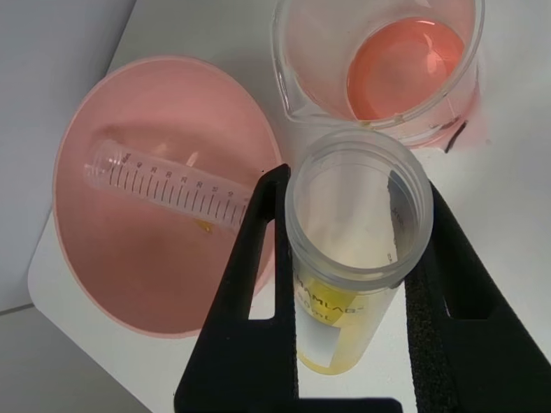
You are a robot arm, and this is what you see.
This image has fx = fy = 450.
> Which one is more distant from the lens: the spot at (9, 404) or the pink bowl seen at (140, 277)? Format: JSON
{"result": "spot at (9, 404)"}
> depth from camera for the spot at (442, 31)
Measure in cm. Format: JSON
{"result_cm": 24.8}
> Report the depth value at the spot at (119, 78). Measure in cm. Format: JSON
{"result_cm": 25.1}
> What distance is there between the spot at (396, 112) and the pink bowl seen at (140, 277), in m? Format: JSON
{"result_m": 0.186}
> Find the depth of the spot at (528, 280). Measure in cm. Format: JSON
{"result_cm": 23.8}
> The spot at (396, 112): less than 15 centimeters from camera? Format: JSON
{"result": false}
